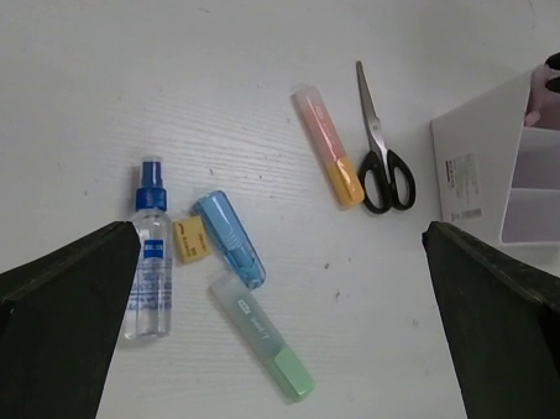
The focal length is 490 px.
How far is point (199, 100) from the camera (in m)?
0.409
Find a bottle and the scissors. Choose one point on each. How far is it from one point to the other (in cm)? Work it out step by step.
Bottle: pixel (146, 320), depth ~ 33.1 cm
Scissors: pixel (380, 162), depth ~ 47.2 cm
Gap in the image plane ~ 21.5 cm
Depth gap = 47.2 - 33.1 = 14.1 cm
Distance = sqrt(gap in the image plane**2 + depth gap**2) = sqrt(21.5**2 + 14.1**2) = 25.7 cm
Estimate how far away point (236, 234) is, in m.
0.384
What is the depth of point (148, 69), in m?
0.394
